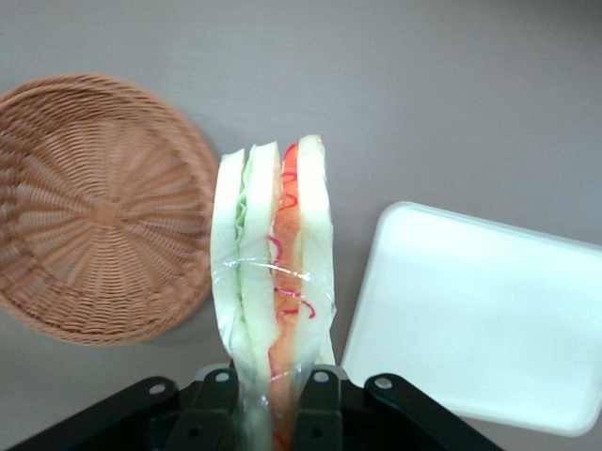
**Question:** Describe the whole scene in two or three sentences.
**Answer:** A black gripper holds a sandwich in clear wrapping above a plain grey surface. A round woven brown basket sits on the left, and a white rectangular tray with rounded corners sits on the right.

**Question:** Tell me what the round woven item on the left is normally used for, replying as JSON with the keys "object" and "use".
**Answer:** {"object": "basket", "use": "holding or serving items such as bread or fruit"}

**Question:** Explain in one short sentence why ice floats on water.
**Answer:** Ice floats because it is less dense than liquid water.

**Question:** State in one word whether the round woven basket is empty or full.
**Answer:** Empty

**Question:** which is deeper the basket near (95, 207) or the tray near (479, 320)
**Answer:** The tray.

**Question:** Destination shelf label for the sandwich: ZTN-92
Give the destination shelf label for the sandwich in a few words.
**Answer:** Shelf label ZTN-92

